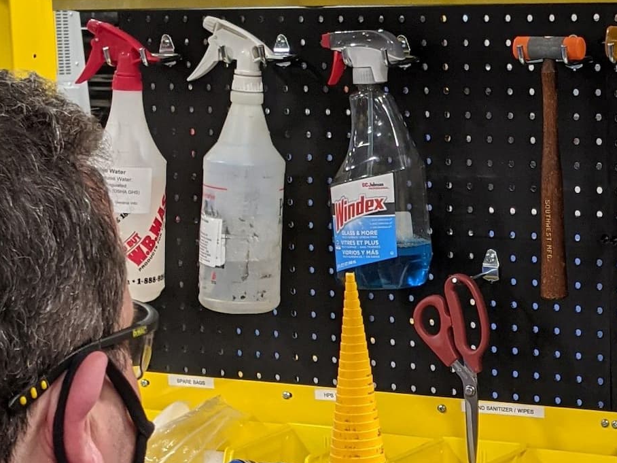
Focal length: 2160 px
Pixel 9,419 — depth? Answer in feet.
roughly 4.4 feet
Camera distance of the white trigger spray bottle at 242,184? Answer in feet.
roughly 6.9 feet
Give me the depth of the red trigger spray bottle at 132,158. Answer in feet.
roughly 7.1 feet
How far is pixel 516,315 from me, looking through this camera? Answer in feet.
roughly 6.8 feet
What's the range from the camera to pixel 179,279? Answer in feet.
roughly 7.3 feet
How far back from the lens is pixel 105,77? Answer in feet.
roughly 7.2 feet
